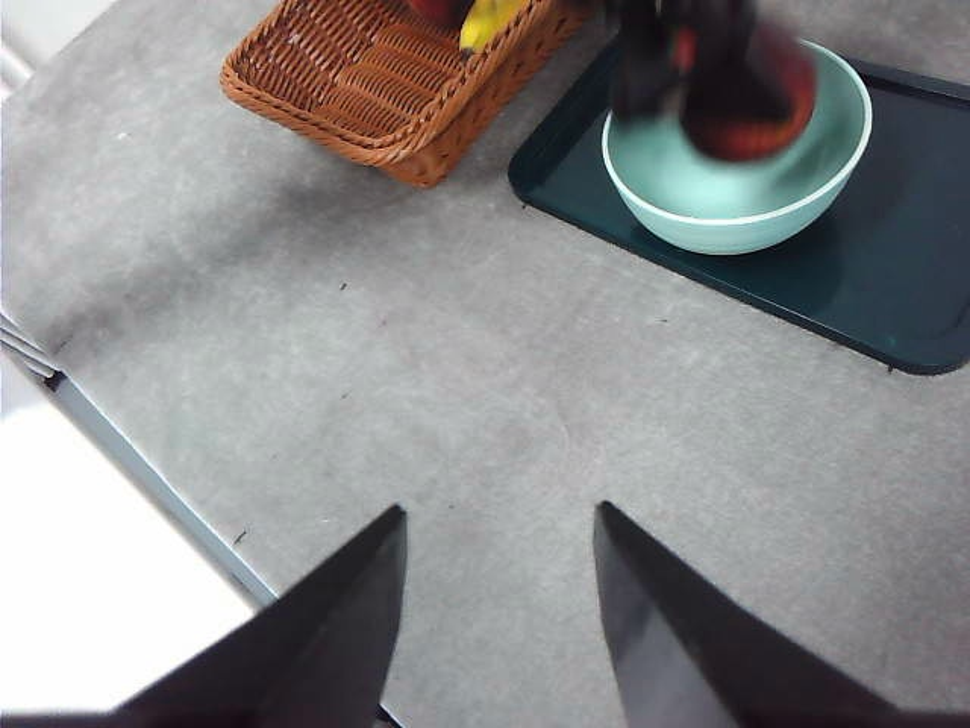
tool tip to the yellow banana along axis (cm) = 36.5
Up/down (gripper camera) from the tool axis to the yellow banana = up
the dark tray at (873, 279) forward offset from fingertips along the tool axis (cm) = 21.3
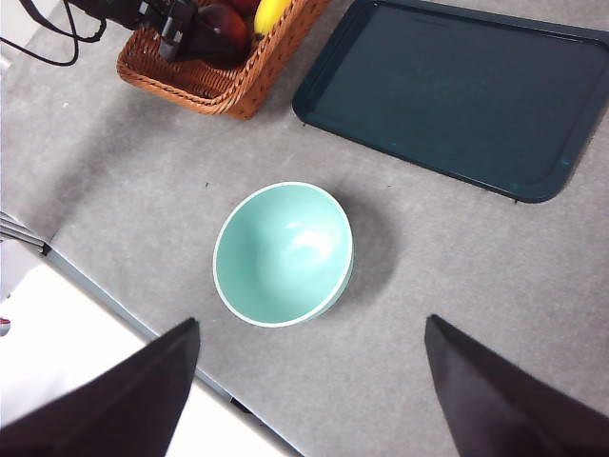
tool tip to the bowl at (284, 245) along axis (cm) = 26.2
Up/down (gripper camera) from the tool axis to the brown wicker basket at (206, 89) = up
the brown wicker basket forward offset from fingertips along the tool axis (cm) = 42.0
